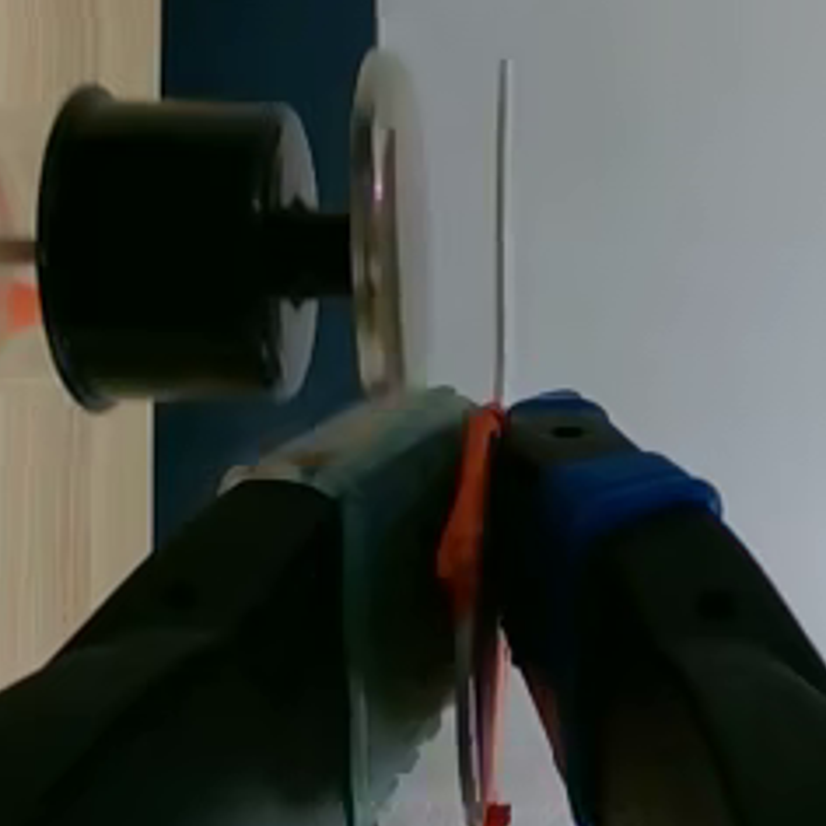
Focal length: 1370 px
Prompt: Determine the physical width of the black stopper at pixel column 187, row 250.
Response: Width-wise, the black stopper at pixel column 187, row 250 comes in at 1.3 inches.

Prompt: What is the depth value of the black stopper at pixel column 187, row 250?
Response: From the look of it, the black stopper at pixel column 187, row 250 is 5.9 inches from the camera.

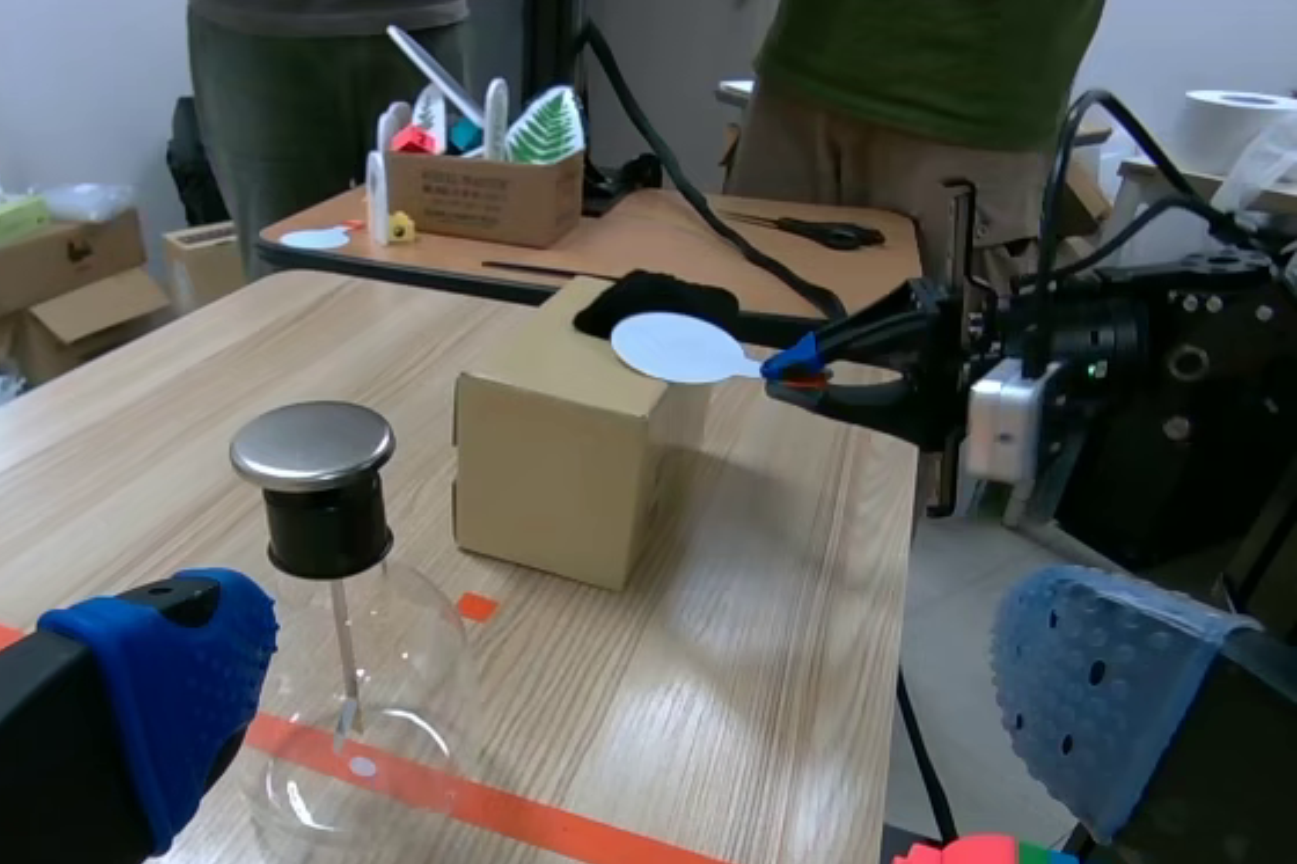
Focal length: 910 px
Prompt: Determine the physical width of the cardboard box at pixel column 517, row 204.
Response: Width-wise, the cardboard box at pixel column 517, row 204 comes in at 3.0 inches.

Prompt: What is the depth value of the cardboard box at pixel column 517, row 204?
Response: From the look of it, the cardboard box at pixel column 517, row 204 is 37.2 inches from the camera.

